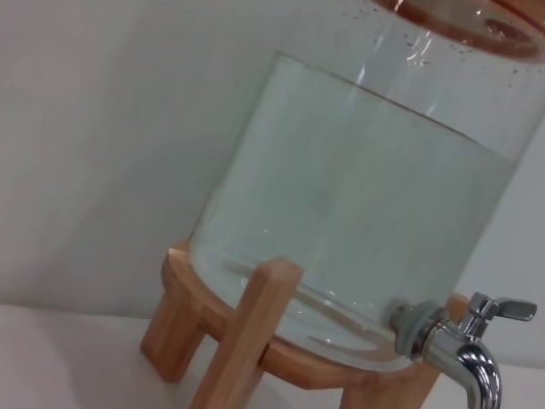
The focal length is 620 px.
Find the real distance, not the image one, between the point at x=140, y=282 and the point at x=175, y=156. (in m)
Close to 0.102 metres.
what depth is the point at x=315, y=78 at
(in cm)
It's 28.5 centimetres away.
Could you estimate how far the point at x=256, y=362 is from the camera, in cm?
Maybe 27.3 centimetres.
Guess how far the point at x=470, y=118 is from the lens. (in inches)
It's roughly 10.7 inches from the lens.
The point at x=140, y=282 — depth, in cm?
I'd say 46.9 centimetres.
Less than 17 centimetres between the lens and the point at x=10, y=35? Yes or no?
No.
